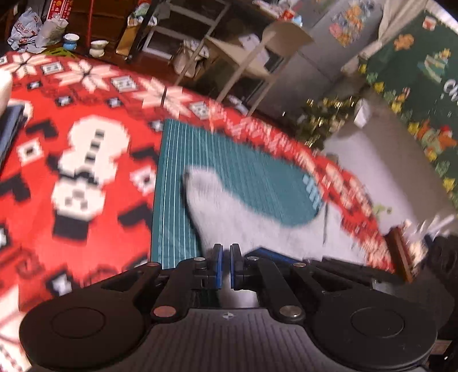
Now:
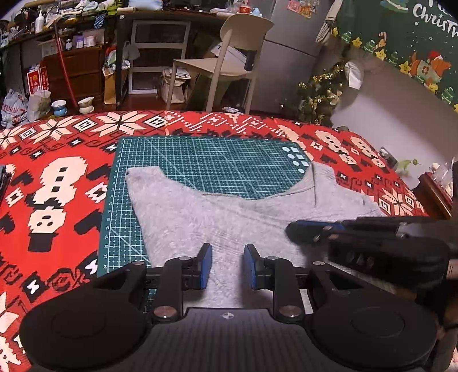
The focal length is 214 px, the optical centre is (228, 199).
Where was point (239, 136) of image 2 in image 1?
[271, 153]
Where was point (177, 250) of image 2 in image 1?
hidden
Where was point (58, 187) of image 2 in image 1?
[93, 156]
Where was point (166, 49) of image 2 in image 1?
[195, 20]
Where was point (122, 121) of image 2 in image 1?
[167, 96]
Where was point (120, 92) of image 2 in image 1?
[137, 46]
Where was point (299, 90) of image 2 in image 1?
[305, 106]
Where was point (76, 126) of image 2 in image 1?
[114, 82]
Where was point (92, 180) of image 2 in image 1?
[137, 161]
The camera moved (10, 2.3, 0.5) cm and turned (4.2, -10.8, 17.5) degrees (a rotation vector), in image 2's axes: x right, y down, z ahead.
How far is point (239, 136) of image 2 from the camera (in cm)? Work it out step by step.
Match in image 1: (271, 153)
Lens distortion: small
Without the rotation = (271, 153) rotated by (-4.2, 10.8, -17.5) degrees = (299, 150)
Parallax in x = 299 - 239 = 60 px
Pixels from centre = 299 - 228 = 71 px
Depth = (focal length * move right - pixels from centre * move ahead) / parallax = (214 * 10 - 71 * 0.5) / 60 = (2140 - 35.5) / 60 = 2104.5 / 60 = 35.1 cm
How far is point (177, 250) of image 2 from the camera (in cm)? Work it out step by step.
Match in image 1: hidden, so can't triangulate
Estimated depth ≈ 15.6 cm
